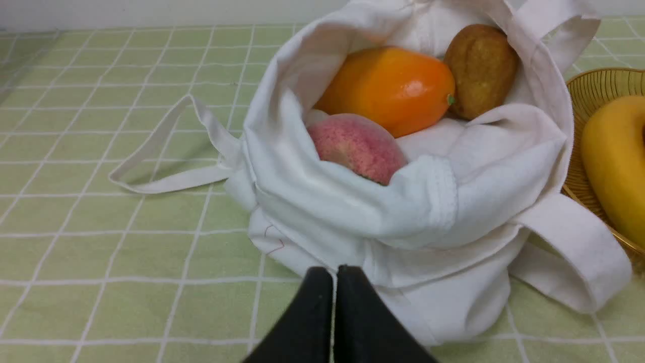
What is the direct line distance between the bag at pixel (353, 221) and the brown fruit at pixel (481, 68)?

about 6.6 inches

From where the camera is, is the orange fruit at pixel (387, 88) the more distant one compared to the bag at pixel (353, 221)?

yes

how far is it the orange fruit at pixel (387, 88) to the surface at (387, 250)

about 5.0 inches

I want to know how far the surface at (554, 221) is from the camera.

about 8.8 inches

